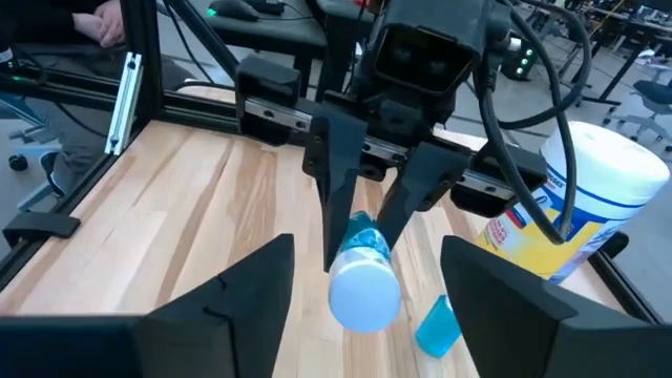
<question>Is the claim 'the white cap seen at [364, 290] is nearer the camera than the small blue bottle seen at [437, 334]' false?</question>
<answer>no</answer>
<question>Which of the white cap seen at [364, 290] or the small blue bottle seen at [437, 334] could the wrist camera touch with a shorter straight move?</question>
<answer>the white cap</answer>
